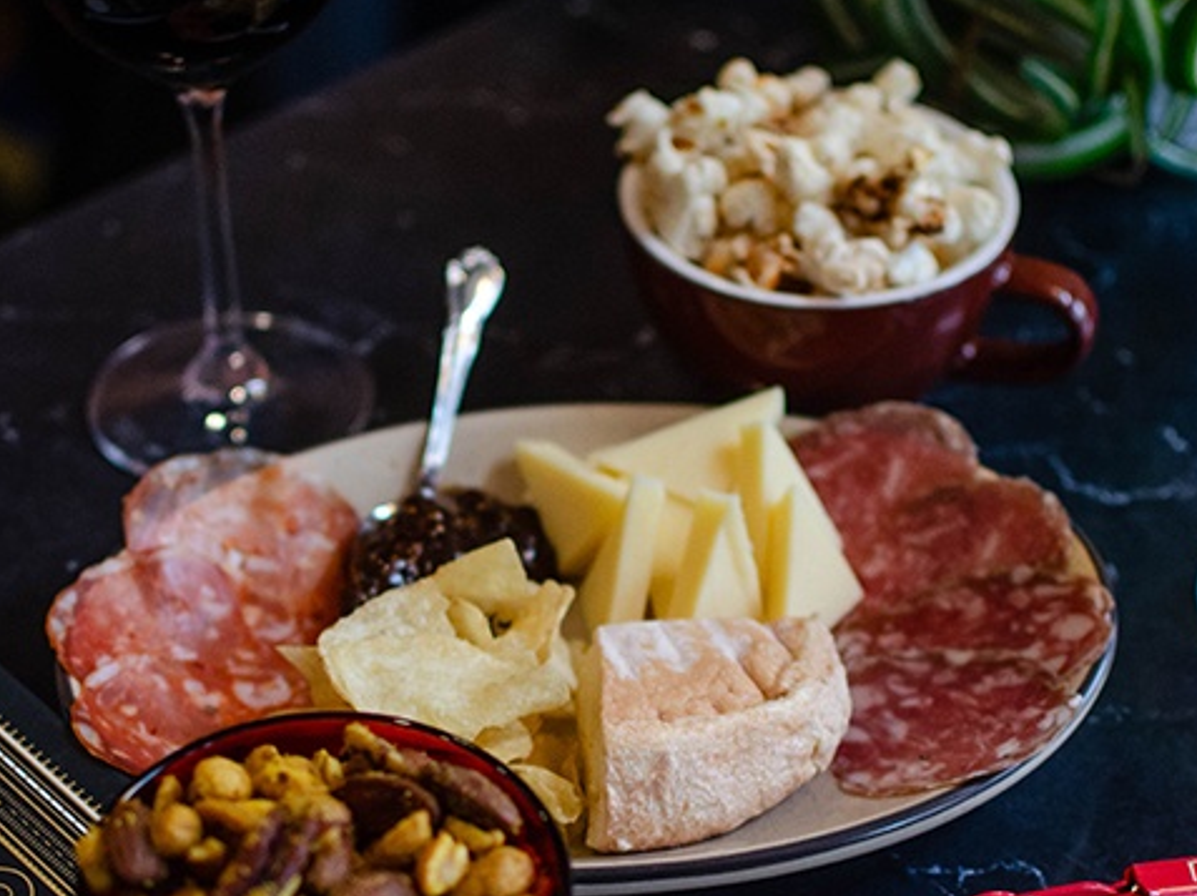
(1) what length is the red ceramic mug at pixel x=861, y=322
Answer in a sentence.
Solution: Along its longest axis, the red ceramic mug at pixel x=861, y=322 measures 12.8 cm.
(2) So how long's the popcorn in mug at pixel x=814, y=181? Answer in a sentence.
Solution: Measured end to end, the popcorn in mug at pixel x=814, y=181 is approximately 10.9 cm.
